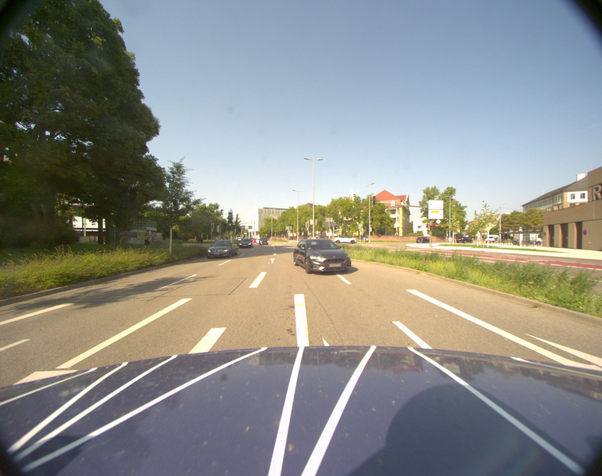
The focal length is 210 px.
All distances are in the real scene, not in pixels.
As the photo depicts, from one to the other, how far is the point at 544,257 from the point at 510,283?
15547 mm

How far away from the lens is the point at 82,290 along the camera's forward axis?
7.32m

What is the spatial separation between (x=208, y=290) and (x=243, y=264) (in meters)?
6.47

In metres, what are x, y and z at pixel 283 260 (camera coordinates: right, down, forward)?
(-1.32, 1.43, 14.63)

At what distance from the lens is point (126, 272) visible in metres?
9.42

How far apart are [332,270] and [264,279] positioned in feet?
11.0

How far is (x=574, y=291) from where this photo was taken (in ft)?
15.7

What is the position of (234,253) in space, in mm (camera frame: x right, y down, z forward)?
(-5925, 1190, 18534)

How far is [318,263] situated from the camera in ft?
29.8

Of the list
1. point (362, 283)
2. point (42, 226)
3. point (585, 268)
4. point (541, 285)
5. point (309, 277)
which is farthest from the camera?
point (42, 226)

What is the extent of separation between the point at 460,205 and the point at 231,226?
82638mm

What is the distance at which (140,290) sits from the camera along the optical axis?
715cm

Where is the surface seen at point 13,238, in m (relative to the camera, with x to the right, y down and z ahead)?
(-25.46, -0.15, 18.65)

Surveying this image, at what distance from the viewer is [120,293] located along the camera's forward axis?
6.91 meters

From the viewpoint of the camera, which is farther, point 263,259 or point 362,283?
point 263,259

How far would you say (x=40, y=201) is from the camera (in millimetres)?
12349

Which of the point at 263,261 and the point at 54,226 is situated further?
the point at 54,226

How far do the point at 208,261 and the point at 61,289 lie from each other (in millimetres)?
8781

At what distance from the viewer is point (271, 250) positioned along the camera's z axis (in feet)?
85.2

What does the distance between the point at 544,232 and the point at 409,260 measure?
107 ft

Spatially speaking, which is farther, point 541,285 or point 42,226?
point 42,226

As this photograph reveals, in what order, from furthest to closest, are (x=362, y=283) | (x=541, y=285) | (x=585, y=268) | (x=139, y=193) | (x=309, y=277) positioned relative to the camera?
(x=139, y=193) > (x=585, y=268) > (x=309, y=277) > (x=362, y=283) > (x=541, y=285)

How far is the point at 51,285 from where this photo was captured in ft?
21.7
